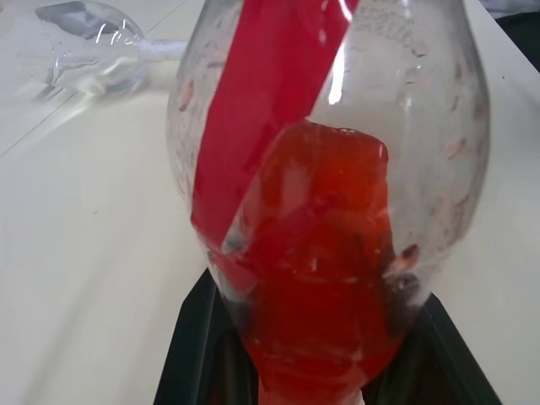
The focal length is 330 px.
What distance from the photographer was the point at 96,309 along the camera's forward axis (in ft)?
0.54

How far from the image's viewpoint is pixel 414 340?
6.4 cm

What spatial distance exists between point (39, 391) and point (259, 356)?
131 millimetres

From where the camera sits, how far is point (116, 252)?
18.5 centimetres

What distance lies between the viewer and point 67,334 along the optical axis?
15.5cm

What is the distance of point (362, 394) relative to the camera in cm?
7.1

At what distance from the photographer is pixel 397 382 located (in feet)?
0.22

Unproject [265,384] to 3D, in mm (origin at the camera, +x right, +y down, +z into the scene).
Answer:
(-2, 38, 67)

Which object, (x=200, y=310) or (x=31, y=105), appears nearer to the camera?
(x=200, y=310)

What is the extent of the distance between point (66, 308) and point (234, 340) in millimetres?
143

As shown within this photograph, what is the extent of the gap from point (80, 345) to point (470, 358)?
16.0 centimetres

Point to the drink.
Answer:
[325,288]

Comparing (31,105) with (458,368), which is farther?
(31,105)

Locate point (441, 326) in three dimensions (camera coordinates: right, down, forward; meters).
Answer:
(0.033, 0.024, 0.064)

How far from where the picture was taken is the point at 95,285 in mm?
172

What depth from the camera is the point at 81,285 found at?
173mm
